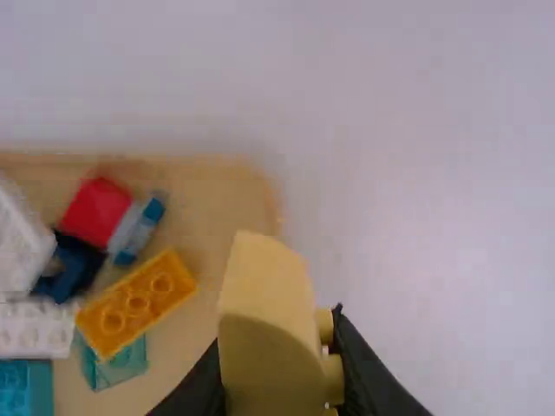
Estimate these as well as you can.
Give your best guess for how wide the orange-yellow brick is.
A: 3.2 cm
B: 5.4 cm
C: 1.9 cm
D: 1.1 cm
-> A
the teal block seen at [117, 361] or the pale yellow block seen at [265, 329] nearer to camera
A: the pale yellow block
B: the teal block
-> A
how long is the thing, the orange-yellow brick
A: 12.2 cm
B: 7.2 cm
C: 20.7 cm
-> B
